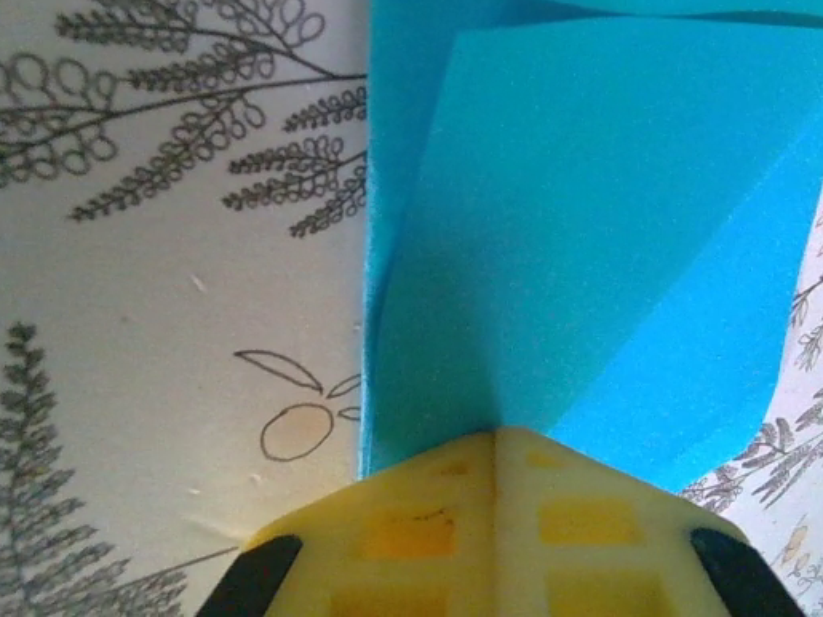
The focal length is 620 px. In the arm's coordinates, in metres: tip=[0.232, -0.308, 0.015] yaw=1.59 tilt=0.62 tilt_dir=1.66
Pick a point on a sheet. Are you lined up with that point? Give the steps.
Sheet: at (636, 250)
Going straight down, the gripper lands at: (490, 457)
Gap right in the image ≈ 0.025 m
Gap up in the image ≈ 0.029 m
Image right, in the arm's axes = (cos(yaw), sin(yaw)) = (cos(1.59), sin(1.59)) = (-0.019, 1.000)
Image up, in the arm's axes = (-sin(yaw), cos(yaw)) = (-1.000, -0.019)
Move = gap right · image right + gap up · image up = 0.025 · (-0.019, 1.000) + 0.029 · (-1.000, -0.019) = (-0.029, 0.024) m
Goal = tip + move = (0.232, -0.308) + (-0.029, 0.024) = (0.203, -0.284) m
Length of the move = √((-0.029)² + 0.024²) = 0.038 m
Lined up (within 0.02 m)? 0.038 ≥ 0.02, so no
